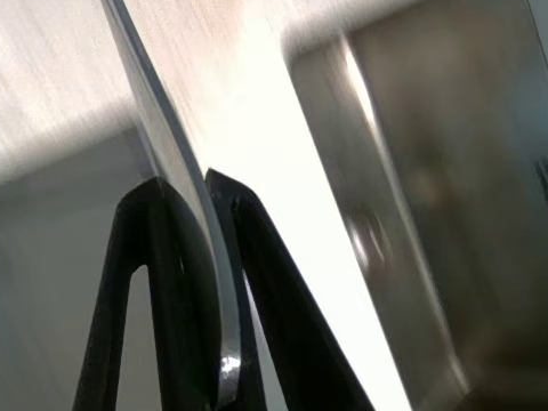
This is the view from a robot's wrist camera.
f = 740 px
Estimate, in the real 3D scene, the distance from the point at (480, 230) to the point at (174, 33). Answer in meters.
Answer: Best guess: 0.541 m.
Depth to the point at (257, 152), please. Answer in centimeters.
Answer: Its depth is about 49.1 cm.
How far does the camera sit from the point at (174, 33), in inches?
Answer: I'd say 17.8 in.
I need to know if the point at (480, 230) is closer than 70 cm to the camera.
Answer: no
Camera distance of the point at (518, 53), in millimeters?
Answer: 844 mm from the camera.
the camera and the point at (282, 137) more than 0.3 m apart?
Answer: yes
